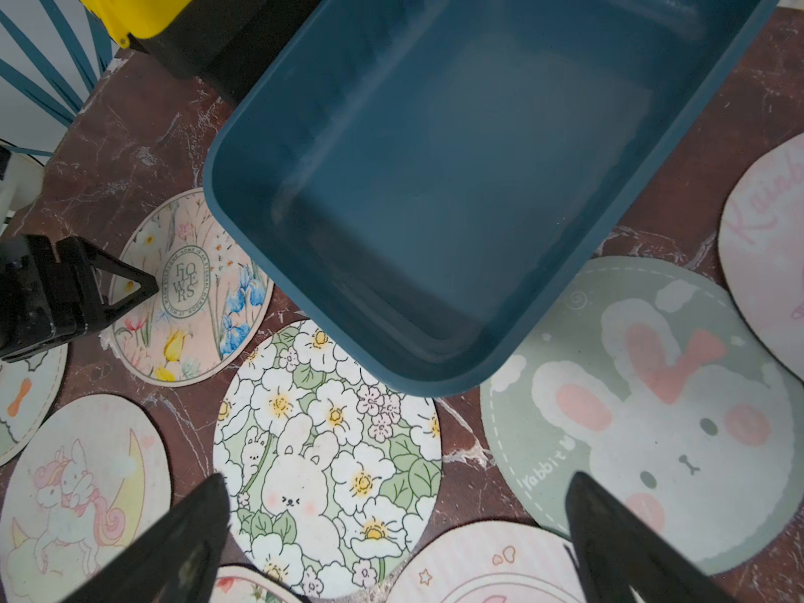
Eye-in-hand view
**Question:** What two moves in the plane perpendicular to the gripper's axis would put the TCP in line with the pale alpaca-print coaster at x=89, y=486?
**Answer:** left by 26.2 cm, down by 17.7 cm

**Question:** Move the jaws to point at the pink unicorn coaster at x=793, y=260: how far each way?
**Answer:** right by 24.5 cm, up by 1.3 cm

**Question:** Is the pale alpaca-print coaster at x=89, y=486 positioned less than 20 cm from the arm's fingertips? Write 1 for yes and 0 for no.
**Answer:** 0

